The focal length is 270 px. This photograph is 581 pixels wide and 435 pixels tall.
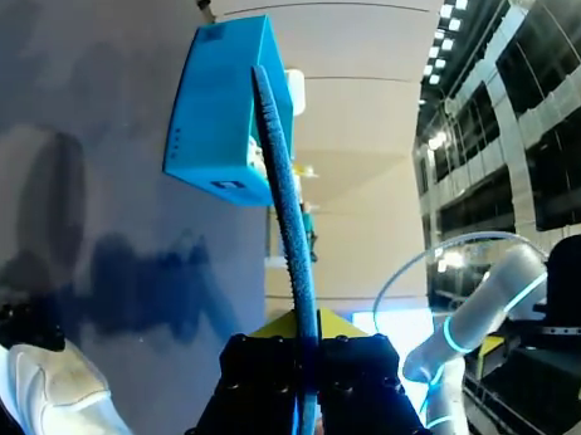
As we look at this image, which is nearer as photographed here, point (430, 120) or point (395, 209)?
point (395, 209)

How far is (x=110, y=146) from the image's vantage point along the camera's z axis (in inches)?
10.00

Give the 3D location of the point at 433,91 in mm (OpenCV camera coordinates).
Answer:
(3821, -3427, 5865)

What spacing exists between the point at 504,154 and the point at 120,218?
19.578 ft

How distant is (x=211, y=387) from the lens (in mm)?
489

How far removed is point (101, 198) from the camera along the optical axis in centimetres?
24.7

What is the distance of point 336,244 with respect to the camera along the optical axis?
236.4 cm

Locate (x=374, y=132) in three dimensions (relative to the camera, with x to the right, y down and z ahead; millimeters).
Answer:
(849, -869, 2531)

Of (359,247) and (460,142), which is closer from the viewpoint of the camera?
(359,247)

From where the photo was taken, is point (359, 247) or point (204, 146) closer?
point (204, 146)

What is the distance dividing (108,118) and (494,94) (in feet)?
21.146

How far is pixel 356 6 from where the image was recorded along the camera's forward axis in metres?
1.441

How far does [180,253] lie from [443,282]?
265.11 inches

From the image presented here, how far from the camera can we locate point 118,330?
0.852 feet

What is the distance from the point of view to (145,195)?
1.086ft

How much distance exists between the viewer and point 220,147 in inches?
14.00

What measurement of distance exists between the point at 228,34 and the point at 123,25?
208 mm
